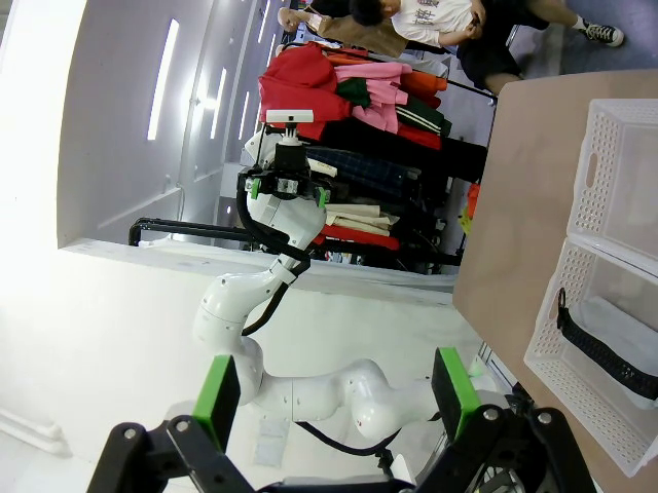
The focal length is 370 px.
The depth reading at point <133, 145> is 245 centimetres.
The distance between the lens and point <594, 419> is 38 centimetres.
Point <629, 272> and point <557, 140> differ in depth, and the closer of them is point <629, 272>.
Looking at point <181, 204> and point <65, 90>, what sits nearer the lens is point <65, 90>.
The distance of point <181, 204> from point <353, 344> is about 286 centimetres.
